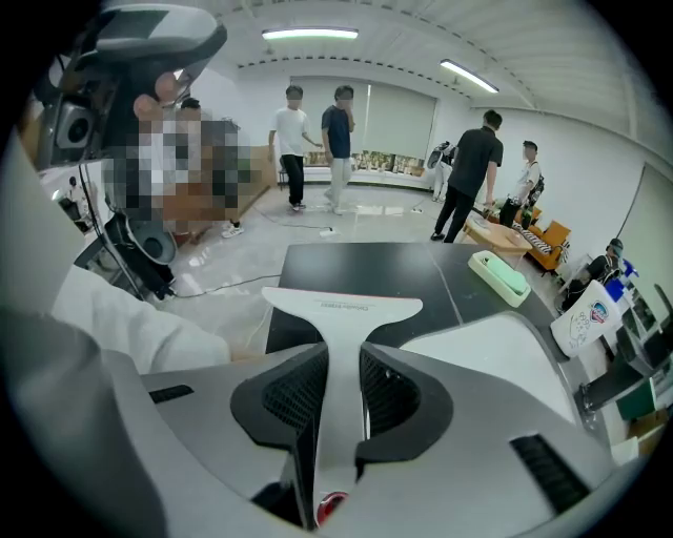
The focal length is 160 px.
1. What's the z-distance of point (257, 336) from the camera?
Estimated at 0.86 metres.
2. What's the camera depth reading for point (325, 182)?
About 3.50 metres.
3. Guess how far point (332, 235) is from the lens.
Maybe 1.76 metres.
